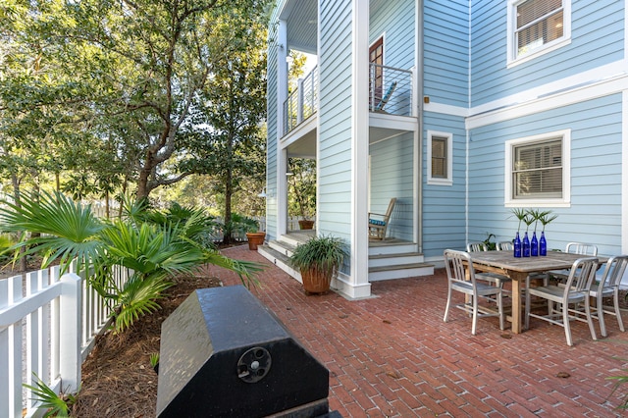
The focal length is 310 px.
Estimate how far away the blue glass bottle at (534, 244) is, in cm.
416.4
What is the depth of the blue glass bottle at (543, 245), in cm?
420.7
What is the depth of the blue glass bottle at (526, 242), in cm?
410.9
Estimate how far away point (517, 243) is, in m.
4.070
